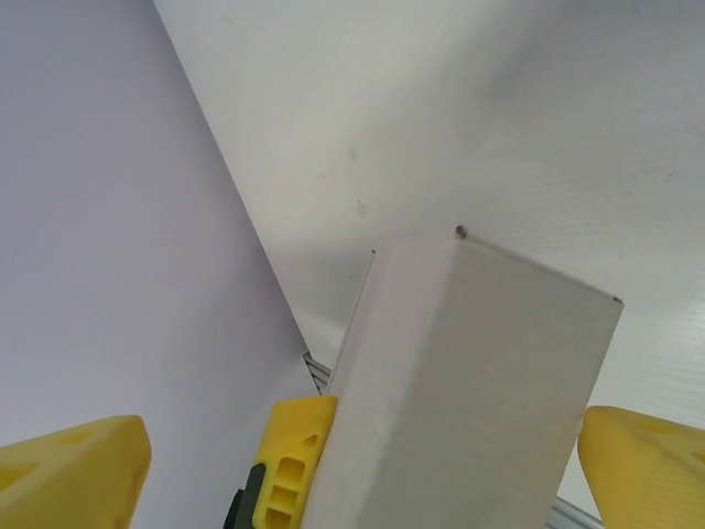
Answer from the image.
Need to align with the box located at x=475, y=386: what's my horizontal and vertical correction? Right: 23 millimeters / up: 14 millimeters.
